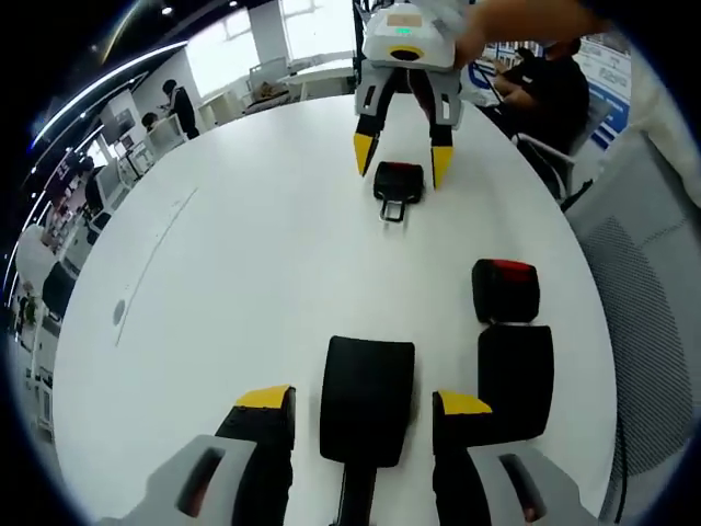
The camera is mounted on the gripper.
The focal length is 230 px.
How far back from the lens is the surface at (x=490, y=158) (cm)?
31.2
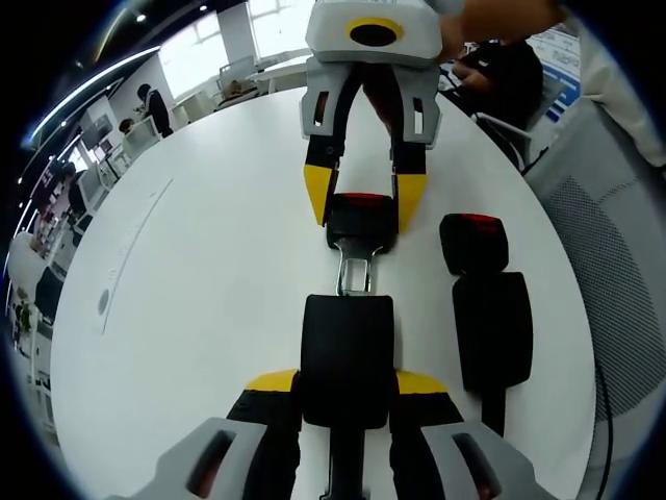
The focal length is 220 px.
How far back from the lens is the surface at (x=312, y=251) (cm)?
17.7
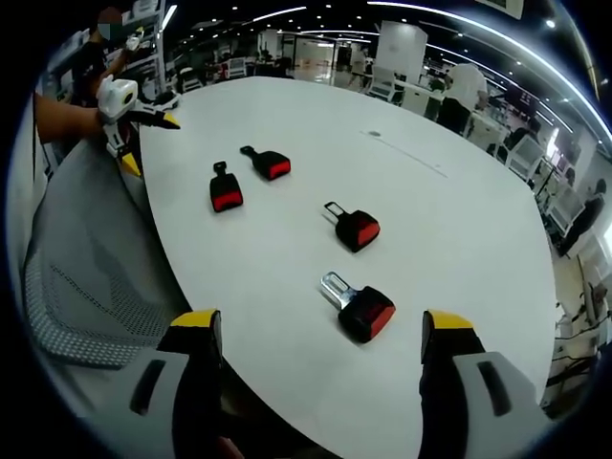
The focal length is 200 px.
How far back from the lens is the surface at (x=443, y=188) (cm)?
44.3
